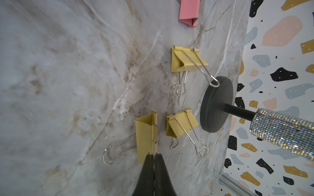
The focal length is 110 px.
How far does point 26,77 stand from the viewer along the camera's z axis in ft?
0.21

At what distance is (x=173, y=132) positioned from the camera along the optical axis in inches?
5.65

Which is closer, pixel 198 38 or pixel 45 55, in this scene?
pixel 45 55

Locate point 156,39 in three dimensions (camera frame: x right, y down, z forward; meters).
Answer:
(0.002, -0.056, 0.113)

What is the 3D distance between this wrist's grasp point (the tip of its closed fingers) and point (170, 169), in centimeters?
11.2

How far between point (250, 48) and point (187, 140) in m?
0.30

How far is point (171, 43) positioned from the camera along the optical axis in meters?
0.13

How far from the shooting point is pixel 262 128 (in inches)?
5.65

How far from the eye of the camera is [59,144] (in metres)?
0.08

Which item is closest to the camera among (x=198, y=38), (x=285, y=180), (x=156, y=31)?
(x=156, y=31)

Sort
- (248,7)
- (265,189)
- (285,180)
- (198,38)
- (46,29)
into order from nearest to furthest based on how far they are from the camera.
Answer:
(46,29) → (198,38) → (248,7) → (285,180) → (265,189)

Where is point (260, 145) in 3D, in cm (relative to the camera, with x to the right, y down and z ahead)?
(33.8, 14.3, 34.9)

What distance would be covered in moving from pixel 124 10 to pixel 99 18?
2.2 centimetres

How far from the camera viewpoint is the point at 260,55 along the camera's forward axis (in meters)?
0.29

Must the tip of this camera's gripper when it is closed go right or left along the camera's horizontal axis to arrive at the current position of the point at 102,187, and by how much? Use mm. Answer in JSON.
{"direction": "left", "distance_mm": 53}

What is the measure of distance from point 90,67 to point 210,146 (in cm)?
30.7

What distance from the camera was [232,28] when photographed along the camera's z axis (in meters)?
0.22

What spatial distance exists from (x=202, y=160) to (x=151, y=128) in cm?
24.0

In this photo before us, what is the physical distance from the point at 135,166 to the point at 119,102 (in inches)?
3.17

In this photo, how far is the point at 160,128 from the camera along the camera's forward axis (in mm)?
146

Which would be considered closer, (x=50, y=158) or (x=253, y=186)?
(x=50, y=158)

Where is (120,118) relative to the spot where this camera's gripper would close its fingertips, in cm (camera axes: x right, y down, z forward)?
(-3.4, -3.1, 1.2)

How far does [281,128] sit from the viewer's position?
0.425 feet

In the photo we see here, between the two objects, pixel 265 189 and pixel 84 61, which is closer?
pixel 84 61

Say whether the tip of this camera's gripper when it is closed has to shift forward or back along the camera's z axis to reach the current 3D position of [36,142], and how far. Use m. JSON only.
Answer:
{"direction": "back", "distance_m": 0.023}

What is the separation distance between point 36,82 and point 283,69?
17.29 inches

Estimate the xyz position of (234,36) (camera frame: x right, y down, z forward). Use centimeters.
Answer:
(16.7, -12.0, 22.9)
